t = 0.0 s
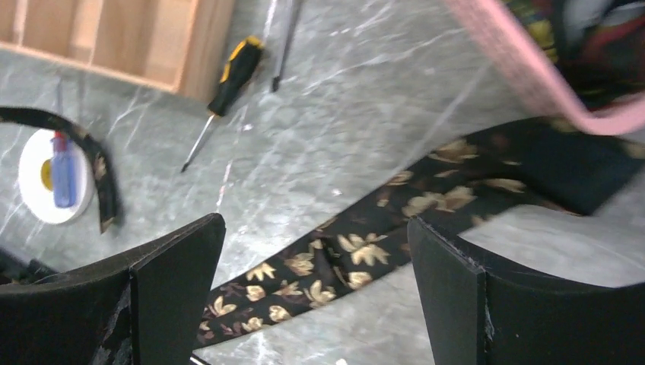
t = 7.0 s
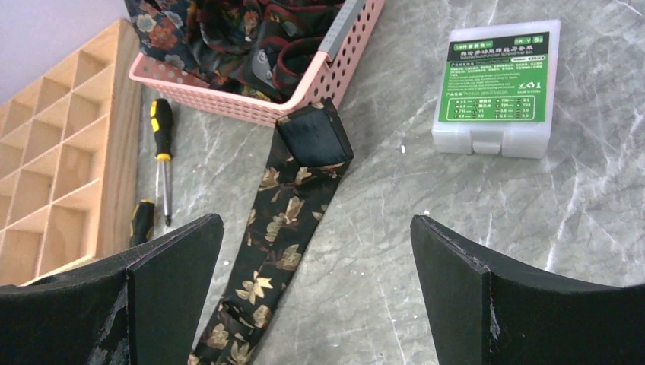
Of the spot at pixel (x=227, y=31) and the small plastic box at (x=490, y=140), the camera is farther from the spot at pixel (x=227, y=31).
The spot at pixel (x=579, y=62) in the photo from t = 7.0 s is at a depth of two hundred eighty millimetres.
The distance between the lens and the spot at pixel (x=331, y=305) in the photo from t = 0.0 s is three hundred eight millimetres.
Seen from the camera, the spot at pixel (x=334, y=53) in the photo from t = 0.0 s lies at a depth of three hundred millimetres.
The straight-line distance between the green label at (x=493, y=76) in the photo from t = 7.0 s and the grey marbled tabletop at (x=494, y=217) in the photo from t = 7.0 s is one hundred thirteen millimetres.
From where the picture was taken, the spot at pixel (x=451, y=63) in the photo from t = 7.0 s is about two hundred eighty-three millimetres away.
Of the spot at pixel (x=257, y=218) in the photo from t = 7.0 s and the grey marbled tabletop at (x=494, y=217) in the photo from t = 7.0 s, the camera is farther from the spot at pixel (x=257, y=218) in the photo from t = 7.0 s.
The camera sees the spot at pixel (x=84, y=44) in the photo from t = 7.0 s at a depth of six hundred twenty-one millimetres.
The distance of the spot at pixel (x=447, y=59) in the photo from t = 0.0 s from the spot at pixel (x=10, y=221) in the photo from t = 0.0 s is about five hundred eighty-five millimetres.
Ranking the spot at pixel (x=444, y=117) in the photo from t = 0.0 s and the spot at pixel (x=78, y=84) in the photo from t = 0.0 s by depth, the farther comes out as the spot at pixel (x=78, y=84) in the photo from t = 0.0 s.
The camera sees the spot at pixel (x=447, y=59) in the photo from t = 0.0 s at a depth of two hundred seventy millimetres.
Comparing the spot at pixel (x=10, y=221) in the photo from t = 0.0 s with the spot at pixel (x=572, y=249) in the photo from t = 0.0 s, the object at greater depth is the spot at pixel (x=10, y=221) in the photo from t = 0.0 s.
